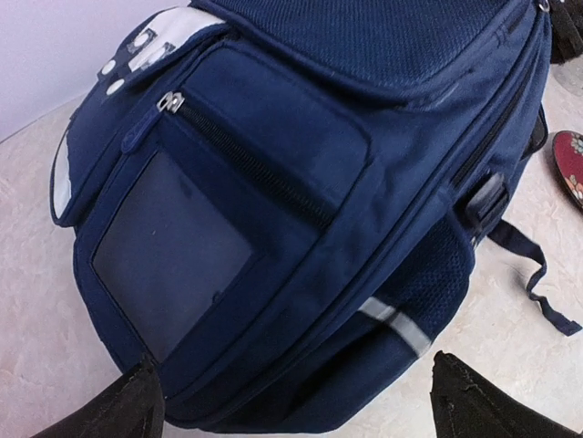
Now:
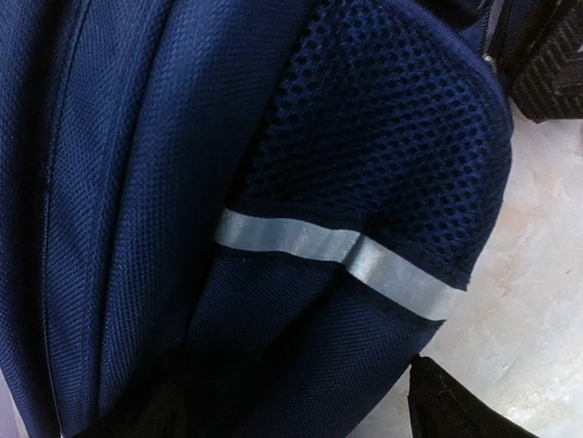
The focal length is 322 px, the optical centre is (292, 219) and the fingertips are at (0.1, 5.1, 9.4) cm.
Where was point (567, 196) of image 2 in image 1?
[496, 285]
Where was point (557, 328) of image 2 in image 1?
[487, 353]
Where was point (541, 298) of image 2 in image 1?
[478, 336]
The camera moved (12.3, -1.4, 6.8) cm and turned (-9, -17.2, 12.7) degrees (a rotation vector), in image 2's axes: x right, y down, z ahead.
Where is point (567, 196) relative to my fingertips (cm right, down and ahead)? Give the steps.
Same point in image 1: (496, 285)
Lens distortion: large, but it has little effect on this depth
Without the rotation = (496, 285) rotated by (9, 17.2, -12.7) degrees = (673, 173)
Parallax in x = 673 - 567 = 106 px
Pixels from centre = 673 - 292 = 381 px
Depth = (focal length · move right - pixels from centre · move ahead) / parallax = (322 · 12.3 - 381 · 6.8) / 106 = (3960.6 - 2590.8) / 106 = 1369.8 / 106 = 12.9 cm
Right of the camera ≈ 14.9 cm
Down from the camera ≈ -1.2 cm
Offset = (right, down, depth) - fingertips = (14.9, -1.2, 12.9) - (0.1, 5.1, 9.4) = (14.8, -6.3, 3.5) cm
Between the fingers? no
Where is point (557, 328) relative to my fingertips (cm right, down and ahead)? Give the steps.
Same point in image 1: (487, 353)
Lens distortion: too large to triangulate
Estimated depth ≈ 10.6 cm
Right of the camera ≈ 12.2 cm
Down from the camera ≈ 5.0 cm
Offset = (right, down, depth) - fingertips = (12.2, 5.0, 10.6) - (0.1, 5.1, 9.4) = (12.1, -0.1, 1.2) cm
Between the fingers? no
